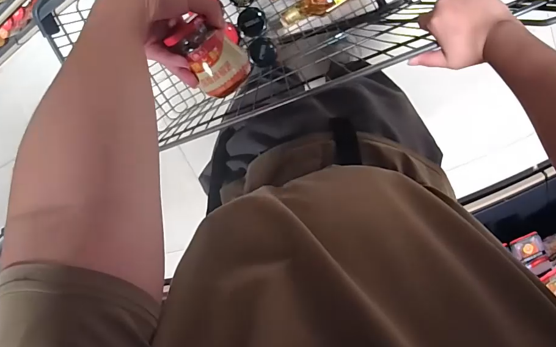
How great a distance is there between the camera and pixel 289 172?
20.61 inches

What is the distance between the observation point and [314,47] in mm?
758

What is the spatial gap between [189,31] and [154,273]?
0.284 meters

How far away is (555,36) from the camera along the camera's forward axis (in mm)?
1095

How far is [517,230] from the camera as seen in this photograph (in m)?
1.223

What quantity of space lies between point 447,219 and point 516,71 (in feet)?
0.528

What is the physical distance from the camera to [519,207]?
1.237 metres

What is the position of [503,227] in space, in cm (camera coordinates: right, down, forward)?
(87.0, 24.4, 126.8)

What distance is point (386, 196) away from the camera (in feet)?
1.145

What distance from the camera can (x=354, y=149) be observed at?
521mm

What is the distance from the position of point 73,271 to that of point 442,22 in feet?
1.430

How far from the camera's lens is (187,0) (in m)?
0.355

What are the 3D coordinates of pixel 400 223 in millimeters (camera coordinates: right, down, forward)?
(101, 44, 301)

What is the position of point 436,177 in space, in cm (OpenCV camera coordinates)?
(23.3, 1.3, 52.2)

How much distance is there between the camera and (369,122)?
22.04 inches
